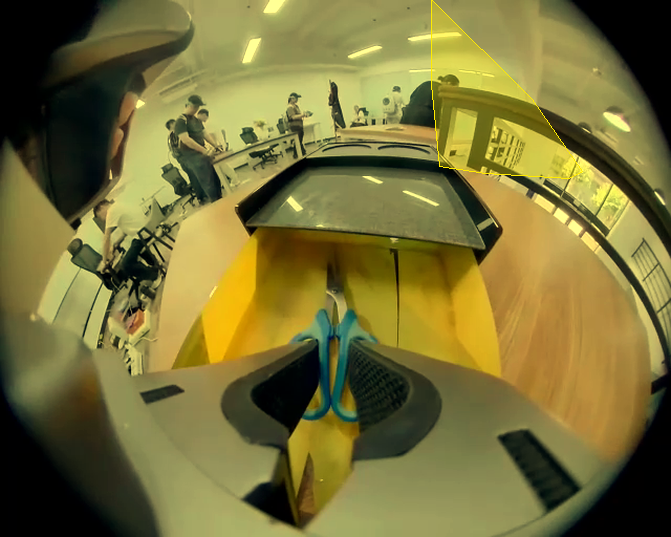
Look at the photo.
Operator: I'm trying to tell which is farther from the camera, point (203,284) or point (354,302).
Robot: point (203,284)
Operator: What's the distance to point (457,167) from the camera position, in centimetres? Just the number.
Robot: 37.7
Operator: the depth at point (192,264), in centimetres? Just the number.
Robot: 21.4
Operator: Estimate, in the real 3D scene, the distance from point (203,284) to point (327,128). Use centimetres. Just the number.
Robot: 588.6
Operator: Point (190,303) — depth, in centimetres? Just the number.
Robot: 16.6
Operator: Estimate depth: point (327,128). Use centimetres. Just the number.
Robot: 409.6
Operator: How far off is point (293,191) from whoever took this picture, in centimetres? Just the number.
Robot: 16.3
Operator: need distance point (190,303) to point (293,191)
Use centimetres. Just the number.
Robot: 19.9
